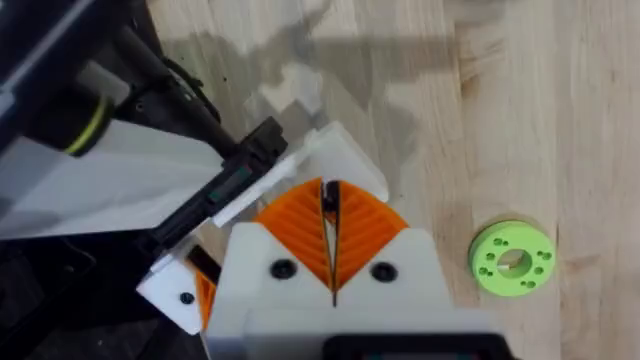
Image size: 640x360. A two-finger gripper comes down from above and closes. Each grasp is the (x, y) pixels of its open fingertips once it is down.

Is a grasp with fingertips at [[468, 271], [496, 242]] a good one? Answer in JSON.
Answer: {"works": false, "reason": "finger_hits_object"}

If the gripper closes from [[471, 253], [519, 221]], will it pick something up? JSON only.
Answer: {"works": false, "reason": "too_narrow"}

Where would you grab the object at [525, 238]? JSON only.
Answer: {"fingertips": [[468, 282], [504, 257]]}

